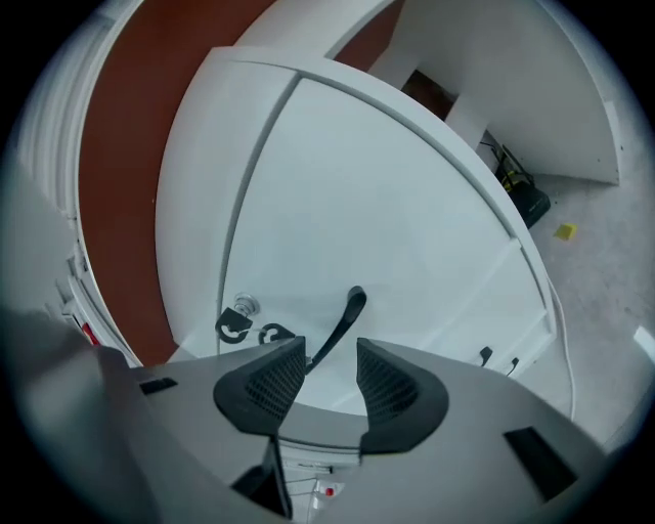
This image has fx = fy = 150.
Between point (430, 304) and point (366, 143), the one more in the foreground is point (366, 143).
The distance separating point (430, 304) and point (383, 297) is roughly 4 cm.
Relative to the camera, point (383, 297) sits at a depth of 11 cm.
